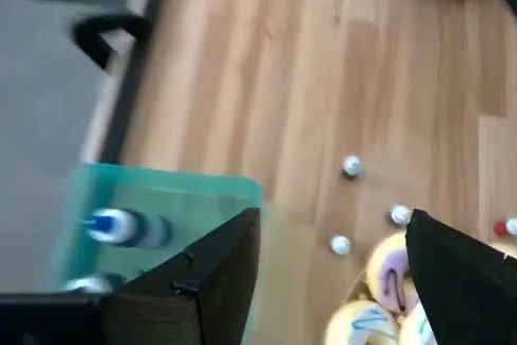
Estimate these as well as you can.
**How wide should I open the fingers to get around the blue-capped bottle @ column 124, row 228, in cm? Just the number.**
3.1

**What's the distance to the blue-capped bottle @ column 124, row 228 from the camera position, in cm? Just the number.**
28.6

